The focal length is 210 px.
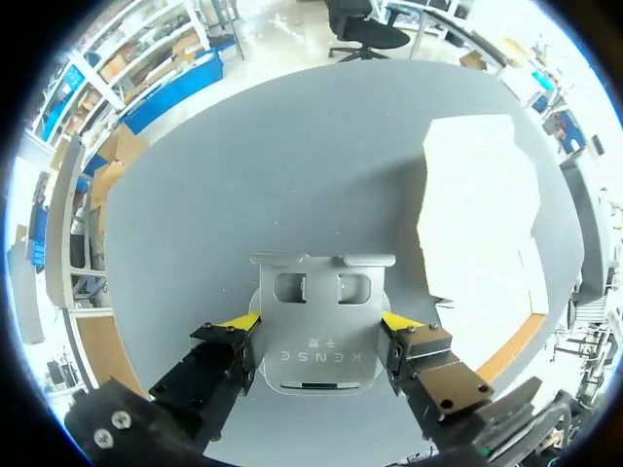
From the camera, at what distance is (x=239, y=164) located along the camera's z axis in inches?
10.19

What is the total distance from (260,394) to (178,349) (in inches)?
5.29

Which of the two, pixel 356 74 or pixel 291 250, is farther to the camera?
pixel 356 74

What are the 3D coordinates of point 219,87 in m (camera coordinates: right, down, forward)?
(-0.879, -1.339, 1.249)

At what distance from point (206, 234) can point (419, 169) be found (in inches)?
11.83

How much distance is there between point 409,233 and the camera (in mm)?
233

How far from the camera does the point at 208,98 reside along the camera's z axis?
48.20 inches

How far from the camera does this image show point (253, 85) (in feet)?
4.018

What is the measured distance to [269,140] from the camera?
0.265m

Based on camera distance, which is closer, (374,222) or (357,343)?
(357,343)

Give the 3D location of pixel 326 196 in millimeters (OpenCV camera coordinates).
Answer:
(8, -54, 245)

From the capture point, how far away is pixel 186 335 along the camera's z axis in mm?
217

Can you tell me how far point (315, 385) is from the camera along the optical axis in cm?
9.9

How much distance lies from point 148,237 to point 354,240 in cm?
31.7

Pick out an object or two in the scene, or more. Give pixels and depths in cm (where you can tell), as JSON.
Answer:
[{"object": "silver metal phone stand", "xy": [315, 336], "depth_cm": 9.9}, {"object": "box", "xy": [482, 209]}]

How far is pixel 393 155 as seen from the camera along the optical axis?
0.254m

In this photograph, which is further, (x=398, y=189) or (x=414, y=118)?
(x=414, y=118)

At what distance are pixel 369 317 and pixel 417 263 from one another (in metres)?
0.156
